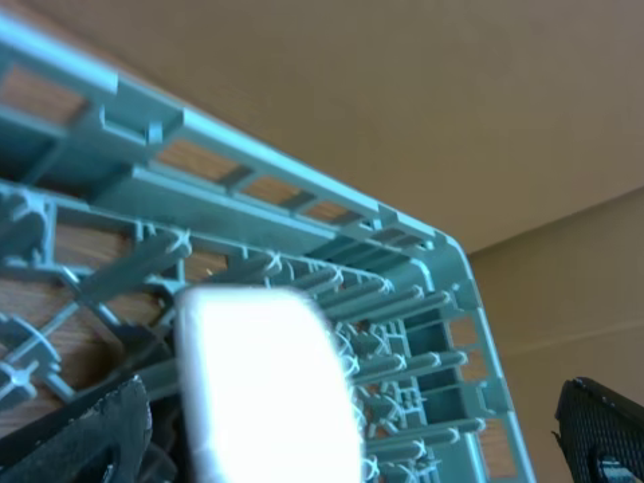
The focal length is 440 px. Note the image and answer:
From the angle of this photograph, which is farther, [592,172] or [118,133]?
[592,172]

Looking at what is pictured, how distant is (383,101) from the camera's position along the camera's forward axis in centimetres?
38.0

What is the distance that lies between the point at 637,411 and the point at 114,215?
244 mm

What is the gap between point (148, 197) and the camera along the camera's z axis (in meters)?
0.236

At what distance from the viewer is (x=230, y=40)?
1.005 feet

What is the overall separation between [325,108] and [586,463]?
340mm

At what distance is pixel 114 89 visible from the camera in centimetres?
16.9

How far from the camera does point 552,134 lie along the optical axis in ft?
1.512

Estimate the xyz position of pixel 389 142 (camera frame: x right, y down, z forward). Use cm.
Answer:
(6.9, -9.9, 43.4)

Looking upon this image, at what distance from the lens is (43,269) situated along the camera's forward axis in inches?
8.19

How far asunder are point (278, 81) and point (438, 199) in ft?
0.927

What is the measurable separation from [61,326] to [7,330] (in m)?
0.024

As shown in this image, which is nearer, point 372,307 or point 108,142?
point 108,142

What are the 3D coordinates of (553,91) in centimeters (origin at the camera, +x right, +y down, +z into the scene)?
(22.2, -14.3, 39.8)

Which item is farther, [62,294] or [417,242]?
[417,242]

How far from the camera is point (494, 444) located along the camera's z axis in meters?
0.377

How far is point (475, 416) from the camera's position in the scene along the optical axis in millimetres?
390

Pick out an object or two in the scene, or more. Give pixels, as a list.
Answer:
- white bowl (263,376)
